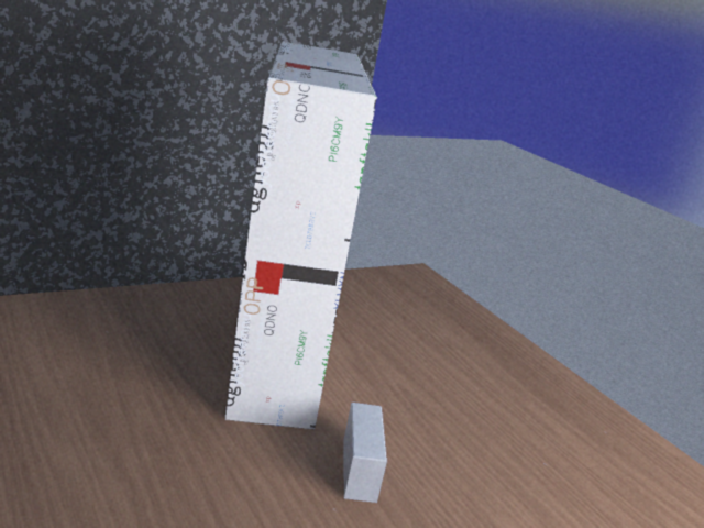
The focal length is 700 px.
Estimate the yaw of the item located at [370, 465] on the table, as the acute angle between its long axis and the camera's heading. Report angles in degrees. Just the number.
5
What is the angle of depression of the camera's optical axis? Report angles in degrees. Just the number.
23
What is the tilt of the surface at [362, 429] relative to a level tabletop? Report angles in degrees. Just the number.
0
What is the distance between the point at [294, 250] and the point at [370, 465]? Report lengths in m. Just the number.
0.148
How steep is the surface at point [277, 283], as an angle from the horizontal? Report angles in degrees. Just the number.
90
